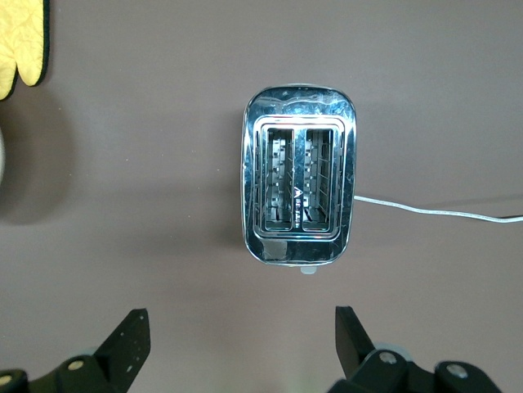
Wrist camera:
Q: For alignment with the toaster at 299,192, how should the TCP move across and up or down in its own frame? Measure in inches. Leave out the unit. Positive means right and up.
A: +2.5, +1.4
Q: Along the direction of approach, how far does the toaster at 299,192 lie ahead of the tips? Measure in inches. Leave out the unit.
A: 10.8
